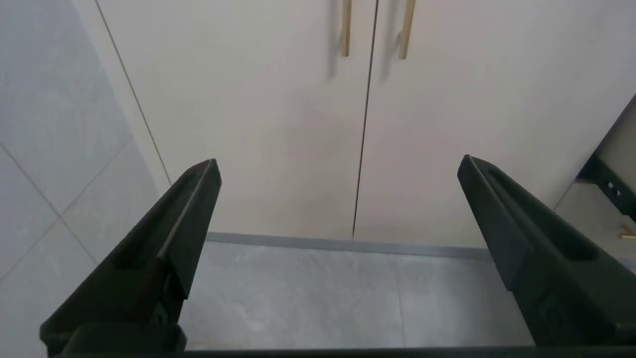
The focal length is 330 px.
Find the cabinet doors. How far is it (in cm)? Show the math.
Location: (373, 118)
Endpoints: (366, 124), (612, 124)
Apparent size = 612 - 366 = 246 px
True size ≈ 40.2 cm
Depth = focal length · true size / apparent size = 330 · 40.2 / 246 = 53.9 cm
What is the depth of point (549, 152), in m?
0.571
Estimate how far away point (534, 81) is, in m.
0.484
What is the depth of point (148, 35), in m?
0.471
